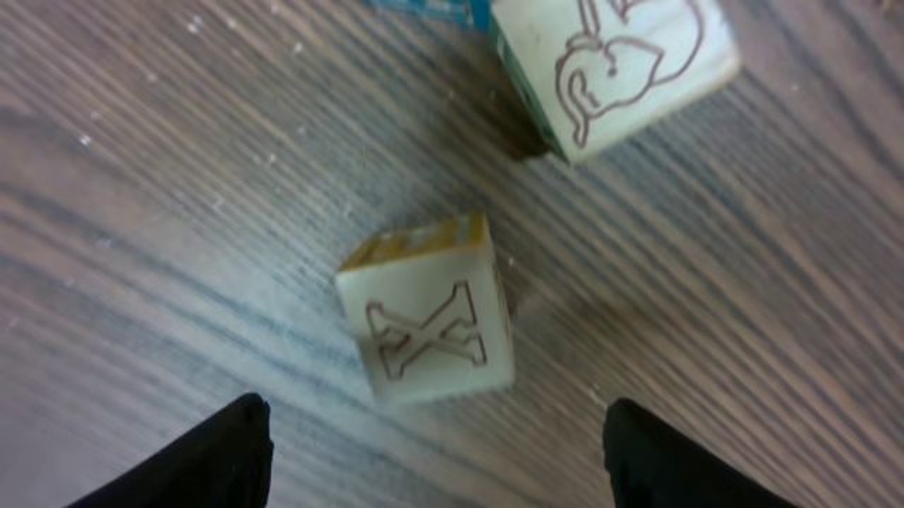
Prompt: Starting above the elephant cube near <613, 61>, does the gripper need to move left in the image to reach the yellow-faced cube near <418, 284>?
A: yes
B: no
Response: A

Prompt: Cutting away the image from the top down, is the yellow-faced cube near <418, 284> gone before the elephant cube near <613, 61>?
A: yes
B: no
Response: B

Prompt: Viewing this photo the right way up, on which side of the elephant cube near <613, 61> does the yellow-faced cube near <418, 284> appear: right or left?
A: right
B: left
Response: B

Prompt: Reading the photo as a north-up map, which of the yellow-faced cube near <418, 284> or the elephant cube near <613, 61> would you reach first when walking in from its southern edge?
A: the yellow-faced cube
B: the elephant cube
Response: A

